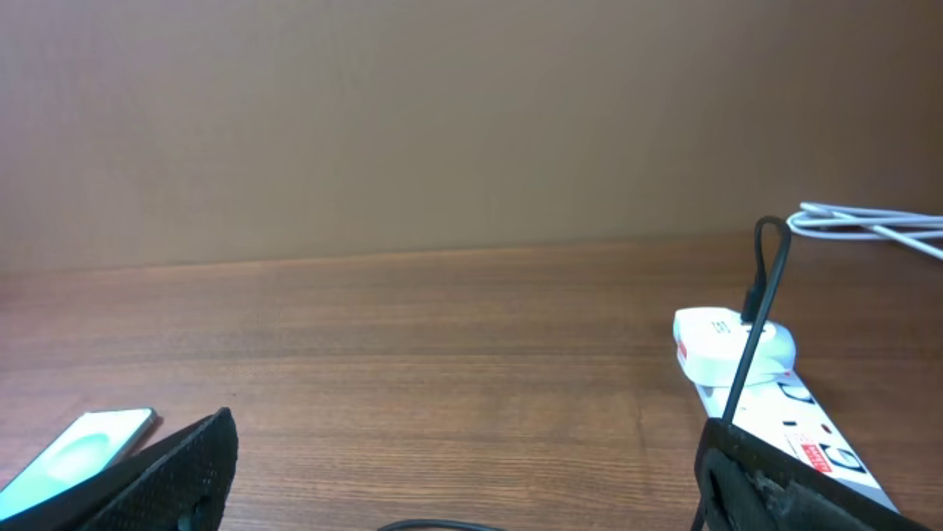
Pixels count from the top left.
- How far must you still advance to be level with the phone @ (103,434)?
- 8.2 in
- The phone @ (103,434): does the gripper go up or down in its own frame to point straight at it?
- down
